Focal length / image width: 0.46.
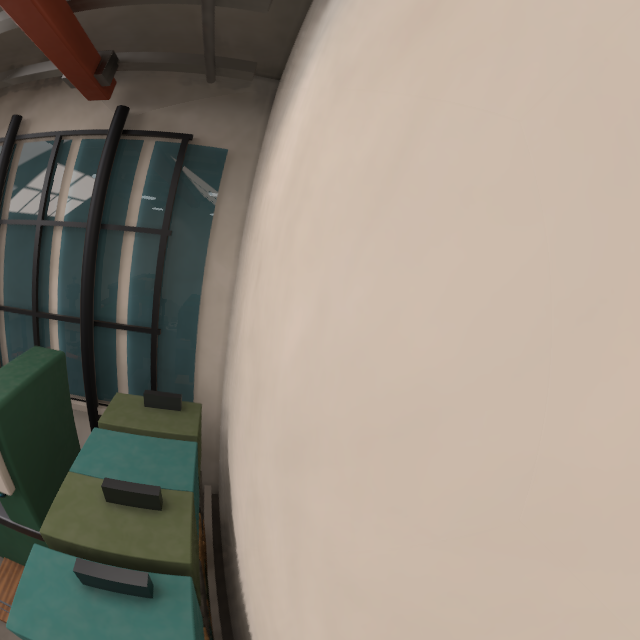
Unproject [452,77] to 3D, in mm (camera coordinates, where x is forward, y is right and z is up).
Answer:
(76, 50, 91)

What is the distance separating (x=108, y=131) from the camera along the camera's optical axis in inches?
59.14

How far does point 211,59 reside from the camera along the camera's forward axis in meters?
1.231

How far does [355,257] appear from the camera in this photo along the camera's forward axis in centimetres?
14.7

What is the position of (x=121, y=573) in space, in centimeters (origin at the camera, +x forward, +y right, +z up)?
(36.5, -43.0, -54.9)

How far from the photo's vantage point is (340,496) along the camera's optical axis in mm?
127

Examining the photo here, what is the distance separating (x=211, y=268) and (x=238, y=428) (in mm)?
1742

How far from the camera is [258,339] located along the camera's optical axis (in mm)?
458

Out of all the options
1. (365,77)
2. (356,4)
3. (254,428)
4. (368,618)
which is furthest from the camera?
(254,428)

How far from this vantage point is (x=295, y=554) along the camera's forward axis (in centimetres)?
17.6

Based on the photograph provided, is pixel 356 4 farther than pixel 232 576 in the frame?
No

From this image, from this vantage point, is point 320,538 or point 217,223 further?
point 217,223

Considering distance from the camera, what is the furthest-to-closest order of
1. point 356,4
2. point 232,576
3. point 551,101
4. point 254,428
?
point 232,576 > point 254,428 > point 356,4 > point 551,101

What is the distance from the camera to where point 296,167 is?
0.349 meters

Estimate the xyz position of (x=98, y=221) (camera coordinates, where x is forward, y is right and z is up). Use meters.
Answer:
(1.677, -1.643, 0.731)

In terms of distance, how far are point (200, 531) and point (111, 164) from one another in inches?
95.32

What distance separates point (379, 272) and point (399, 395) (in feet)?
0.171

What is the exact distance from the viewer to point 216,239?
210.7 cm

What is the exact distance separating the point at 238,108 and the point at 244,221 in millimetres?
970

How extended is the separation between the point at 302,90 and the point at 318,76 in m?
0.157

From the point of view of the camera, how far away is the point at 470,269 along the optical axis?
2.87 inches

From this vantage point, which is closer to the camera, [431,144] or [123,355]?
[431,144]

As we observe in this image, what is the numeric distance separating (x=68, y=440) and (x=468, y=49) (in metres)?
2.433
